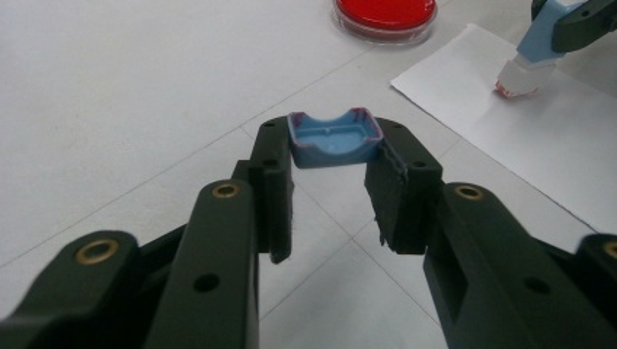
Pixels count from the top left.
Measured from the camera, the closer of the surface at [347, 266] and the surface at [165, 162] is the surface at [347, 266].
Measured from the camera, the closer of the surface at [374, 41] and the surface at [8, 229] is the surface at [8, 229].
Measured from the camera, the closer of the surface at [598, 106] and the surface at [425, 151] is the surface at [425, 151].
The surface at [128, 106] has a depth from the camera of 19 cm.
